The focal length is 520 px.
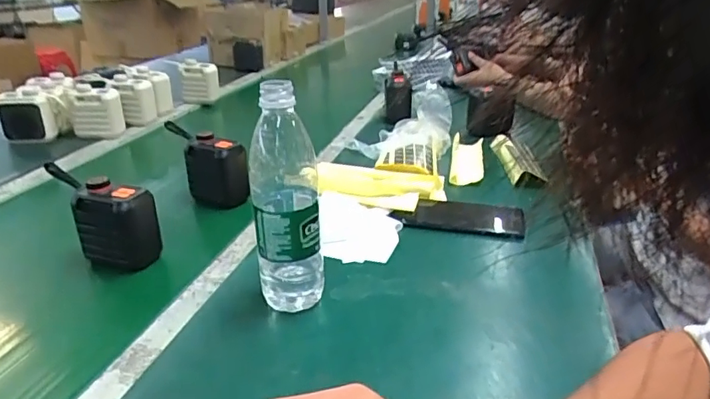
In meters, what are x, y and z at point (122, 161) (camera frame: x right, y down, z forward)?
(-0.436, -0.070, 0.980)

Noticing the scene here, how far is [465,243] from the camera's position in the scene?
636 mm

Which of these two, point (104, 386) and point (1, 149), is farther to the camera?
point (1, 149)

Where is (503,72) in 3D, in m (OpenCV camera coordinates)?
(0.373, -0.320, 1.312)

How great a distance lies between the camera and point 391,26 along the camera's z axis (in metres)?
2.524

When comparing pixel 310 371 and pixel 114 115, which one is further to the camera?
pixel 114 115

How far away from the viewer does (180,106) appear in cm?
123.4

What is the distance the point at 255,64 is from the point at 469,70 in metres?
0.635

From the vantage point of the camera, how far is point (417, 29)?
2.280 meters

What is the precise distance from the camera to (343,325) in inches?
20.29

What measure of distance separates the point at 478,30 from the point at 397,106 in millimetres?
578

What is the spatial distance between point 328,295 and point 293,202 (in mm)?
104

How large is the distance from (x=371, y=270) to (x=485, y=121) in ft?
1.666

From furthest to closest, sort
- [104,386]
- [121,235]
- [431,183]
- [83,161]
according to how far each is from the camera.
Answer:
[83,161] > [431,183] > [121,235] > [104,386]

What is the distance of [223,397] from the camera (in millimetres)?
431

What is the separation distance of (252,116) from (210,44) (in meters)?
0.350

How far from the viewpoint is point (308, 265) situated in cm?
53.1

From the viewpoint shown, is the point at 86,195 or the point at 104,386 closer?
the point at 104,386

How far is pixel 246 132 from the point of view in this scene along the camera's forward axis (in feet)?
4.631

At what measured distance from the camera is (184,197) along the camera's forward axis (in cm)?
81.6

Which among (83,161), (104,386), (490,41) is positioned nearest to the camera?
(104,386)

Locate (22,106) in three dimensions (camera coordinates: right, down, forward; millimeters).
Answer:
(-599, -168, 941)

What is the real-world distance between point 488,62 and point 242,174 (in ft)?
2.627
